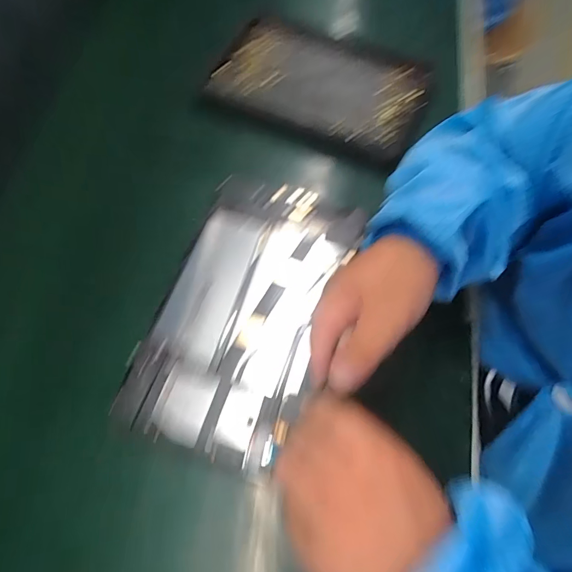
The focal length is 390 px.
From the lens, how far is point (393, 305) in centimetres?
23.9

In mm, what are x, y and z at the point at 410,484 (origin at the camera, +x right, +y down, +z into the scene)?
(59, 93, 183)

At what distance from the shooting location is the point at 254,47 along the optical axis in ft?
1.540

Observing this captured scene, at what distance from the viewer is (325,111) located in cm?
43.6

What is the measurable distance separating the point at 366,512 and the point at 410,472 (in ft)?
0.095

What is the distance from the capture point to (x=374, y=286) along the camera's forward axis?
0.793 ft

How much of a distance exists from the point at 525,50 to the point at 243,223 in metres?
0.963

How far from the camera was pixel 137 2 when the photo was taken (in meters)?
0.864

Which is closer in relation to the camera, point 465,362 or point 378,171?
point 465,362

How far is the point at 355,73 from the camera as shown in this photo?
1.498ft

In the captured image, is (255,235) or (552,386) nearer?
(552,386)

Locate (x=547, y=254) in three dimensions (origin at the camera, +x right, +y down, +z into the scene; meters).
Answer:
(0.174, -0.021, 0.258)

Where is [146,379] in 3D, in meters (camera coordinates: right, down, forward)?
(-0.113, 0.076, 0.316)

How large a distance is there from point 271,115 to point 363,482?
39.2cm

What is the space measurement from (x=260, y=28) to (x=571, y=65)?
3.050 feet

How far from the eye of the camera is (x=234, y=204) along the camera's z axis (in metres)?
0.378

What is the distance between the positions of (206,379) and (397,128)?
332 mm

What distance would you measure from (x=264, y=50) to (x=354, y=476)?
470mm

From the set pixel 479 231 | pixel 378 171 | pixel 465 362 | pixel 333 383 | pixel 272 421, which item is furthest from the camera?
pixel 378 171

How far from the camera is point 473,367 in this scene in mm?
347

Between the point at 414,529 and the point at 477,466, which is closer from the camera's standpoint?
the point at 414,529

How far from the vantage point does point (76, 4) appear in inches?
35.36

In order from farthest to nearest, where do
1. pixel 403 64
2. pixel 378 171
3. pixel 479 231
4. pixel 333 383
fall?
pixel 403 64
pixel 378 171
pixel 479 231
pixel 333 383
